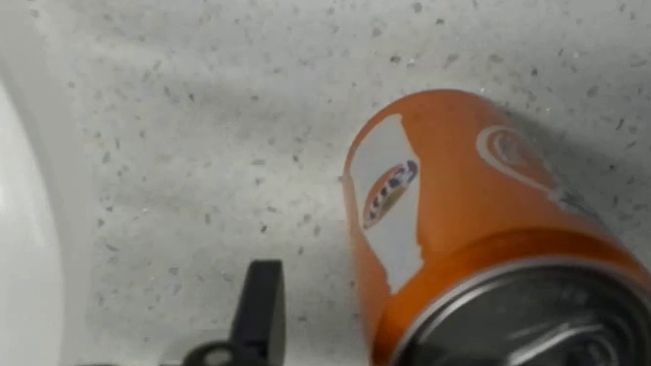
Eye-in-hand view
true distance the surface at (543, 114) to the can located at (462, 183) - 75 millimeters.
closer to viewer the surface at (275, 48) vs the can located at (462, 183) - The can located at (462, 183).
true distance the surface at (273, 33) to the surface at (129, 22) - 40 millimeters.
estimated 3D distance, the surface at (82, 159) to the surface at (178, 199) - 30 millimeters.
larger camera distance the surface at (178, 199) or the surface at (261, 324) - The surface at (178, 199).
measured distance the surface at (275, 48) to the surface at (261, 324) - 98 millimeters.
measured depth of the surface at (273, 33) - 201 millimeters.
